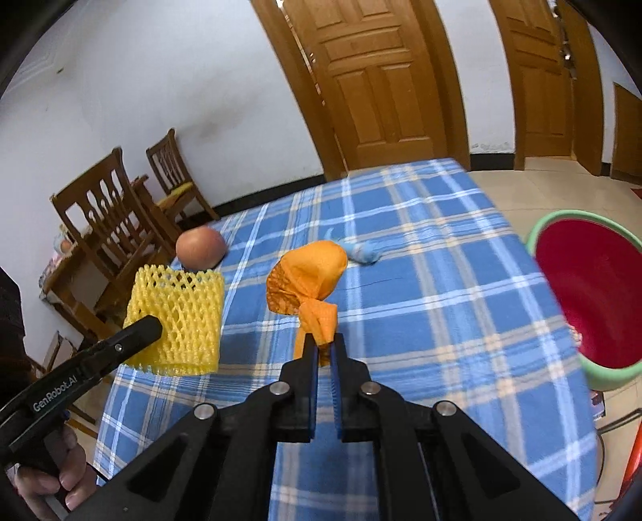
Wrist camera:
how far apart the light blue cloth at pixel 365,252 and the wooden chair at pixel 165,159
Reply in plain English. About 2019 mm apart.
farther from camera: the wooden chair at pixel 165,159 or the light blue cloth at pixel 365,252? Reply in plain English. The wooden chair is the more distant one.
